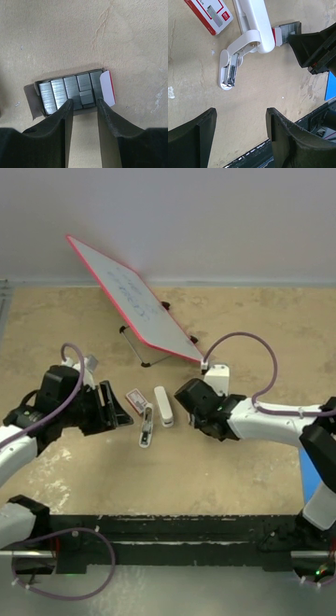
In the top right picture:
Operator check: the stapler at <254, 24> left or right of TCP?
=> right
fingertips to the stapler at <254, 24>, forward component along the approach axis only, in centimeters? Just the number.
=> 12.8
